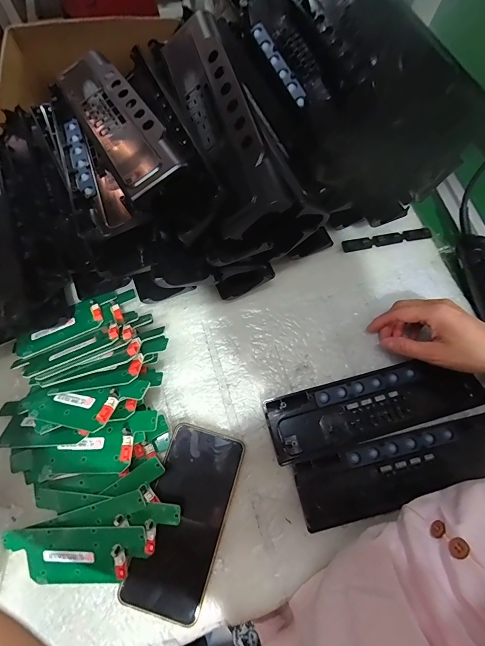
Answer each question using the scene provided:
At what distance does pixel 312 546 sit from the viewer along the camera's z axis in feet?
1.080

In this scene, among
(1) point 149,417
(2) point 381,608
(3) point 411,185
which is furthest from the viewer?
(3) point 411,185

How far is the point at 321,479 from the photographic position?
1.132ft

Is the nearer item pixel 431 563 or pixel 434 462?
pixel 431 563

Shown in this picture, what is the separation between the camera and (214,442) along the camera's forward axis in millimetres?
349

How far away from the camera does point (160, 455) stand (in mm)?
353

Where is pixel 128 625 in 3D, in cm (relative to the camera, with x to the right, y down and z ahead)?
(-10.6, 27.9, 30.5)

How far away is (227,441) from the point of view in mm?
351

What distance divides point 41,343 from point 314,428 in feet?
1.037

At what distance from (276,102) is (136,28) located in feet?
3.039

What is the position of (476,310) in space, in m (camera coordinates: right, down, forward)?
(0.292, -0.016, 0.413)

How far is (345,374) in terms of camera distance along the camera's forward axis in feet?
1.274

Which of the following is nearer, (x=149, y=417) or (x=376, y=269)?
(x=149, y=417)

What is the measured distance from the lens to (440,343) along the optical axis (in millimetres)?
338

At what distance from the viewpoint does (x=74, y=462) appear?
0.312 meters

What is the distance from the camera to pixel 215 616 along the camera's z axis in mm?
310

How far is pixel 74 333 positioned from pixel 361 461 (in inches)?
13.60

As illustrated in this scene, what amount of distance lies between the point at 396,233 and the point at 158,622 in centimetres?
50.9

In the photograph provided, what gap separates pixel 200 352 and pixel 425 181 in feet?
1.124

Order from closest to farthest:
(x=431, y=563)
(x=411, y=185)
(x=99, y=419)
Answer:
(x=431, y=563), (x=99, y=419), (x=411, y=185)

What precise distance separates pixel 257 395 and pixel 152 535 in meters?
0.167

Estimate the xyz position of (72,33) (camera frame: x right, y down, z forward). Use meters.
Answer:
(-0.502, -0.855, 0.975)
